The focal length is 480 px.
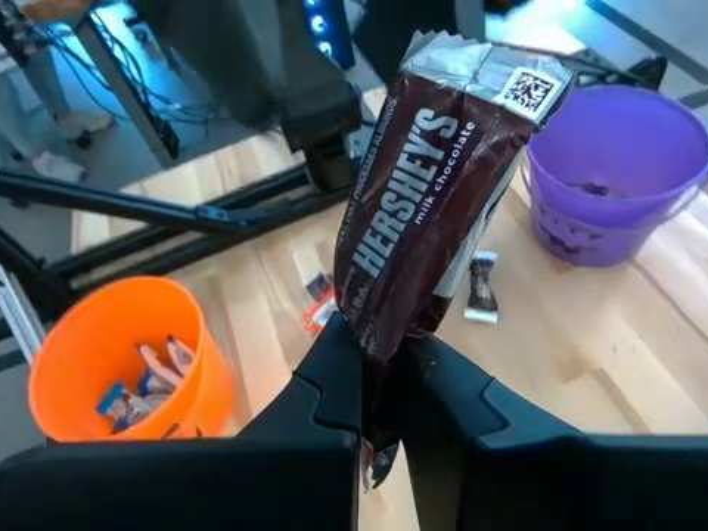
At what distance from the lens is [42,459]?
0.03 metres

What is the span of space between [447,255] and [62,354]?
42.8 centimetres

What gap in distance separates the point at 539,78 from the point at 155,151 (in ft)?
5.62

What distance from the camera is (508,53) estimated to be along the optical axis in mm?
81

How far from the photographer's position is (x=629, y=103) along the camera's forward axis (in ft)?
1.48

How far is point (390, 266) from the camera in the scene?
0.284 ft

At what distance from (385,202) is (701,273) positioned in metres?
0.49

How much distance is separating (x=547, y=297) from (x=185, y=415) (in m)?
0.34

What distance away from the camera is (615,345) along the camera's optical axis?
428 millimetres

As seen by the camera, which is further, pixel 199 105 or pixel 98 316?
pixel 199 105

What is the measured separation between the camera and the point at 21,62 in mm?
1423

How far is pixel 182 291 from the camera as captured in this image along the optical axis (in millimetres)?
406

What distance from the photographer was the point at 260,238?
581 mm

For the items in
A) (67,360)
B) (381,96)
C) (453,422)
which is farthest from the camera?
(381,96)

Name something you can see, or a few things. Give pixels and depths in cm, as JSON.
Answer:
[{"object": "brown bar", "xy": [431, 192], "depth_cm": 8.1}]

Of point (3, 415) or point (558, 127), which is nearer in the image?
point (558, 127)

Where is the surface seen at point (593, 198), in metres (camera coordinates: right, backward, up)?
(0.190, -0.383, 0.053)

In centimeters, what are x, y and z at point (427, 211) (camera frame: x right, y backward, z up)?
(1.2, -8.2, 0.9)
